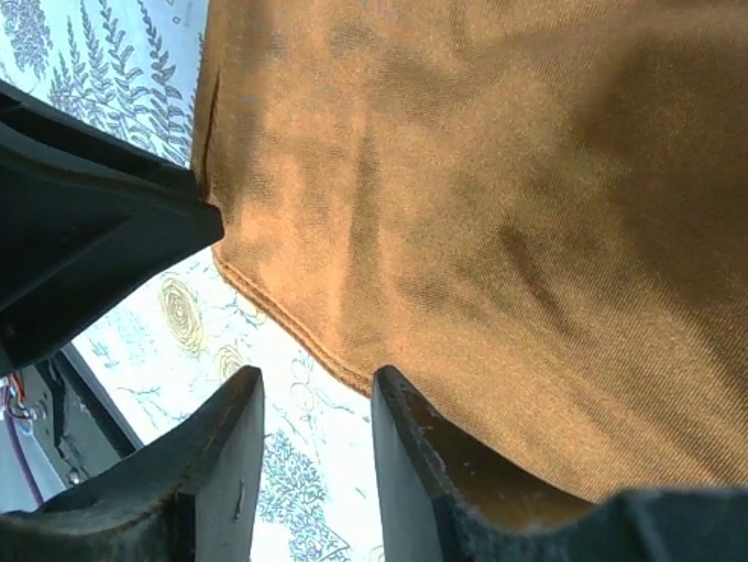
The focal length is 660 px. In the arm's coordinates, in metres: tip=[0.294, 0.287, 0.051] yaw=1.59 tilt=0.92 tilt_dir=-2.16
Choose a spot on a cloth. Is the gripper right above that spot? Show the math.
Cloth: pixel (575, 142)
Going straight down, the gripper lands at: (429, 326)
Error right in the image ≈ 0.034 m
Error up in the image ≈ 0.052 m
Image right, in the arm's axes = (cos(yaw), sin(yaw)) = (cos(1.59), sin(1.59)) = (-0.019, 1.000)
Image up, in the arm's axes = (-sin(yaw), cos(yaw)) = (-1.000, -0.019)
Move = error right * image right + error up * image up = 0.034 * (-0.019, 1.000) + 0.052 * (-1.000, -0.019) = (-0.053, 0.033) m
Target = tip + move = (0.294, 0.287) + (-0.053, 0.033) = (0.241, 0.320) m
Length of the move = sqrt((-0.053)^2 + 0.033^2) = 0.062 m
Lined up (within 0.02 m)? 0.062 >= 0.02, so no
